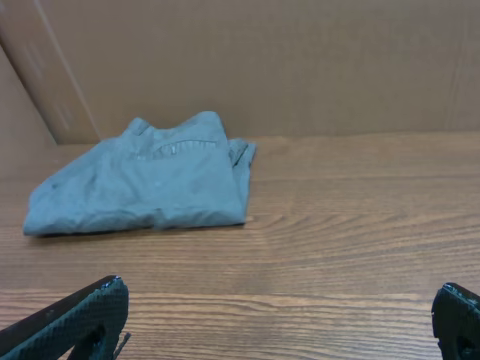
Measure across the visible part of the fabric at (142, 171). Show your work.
Actual span ≈ 27.7 cm
Edges: (50, 177), (249, 166)
Span in pixels = √((249 - 50)² + (177 - 166)²) = 199 px
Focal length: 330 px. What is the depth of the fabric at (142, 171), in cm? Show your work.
Depth = focal length × actual span / span in pixels = 330 × 27.7 / 199 = 45.9 cm
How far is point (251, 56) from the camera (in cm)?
53.5
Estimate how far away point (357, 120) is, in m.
0.584
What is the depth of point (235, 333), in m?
0.269
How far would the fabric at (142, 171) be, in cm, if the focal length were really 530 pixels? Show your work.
Depth = focal length × actual span / span in pixels = 530 × 27.7 / 199 = 73.8 cm
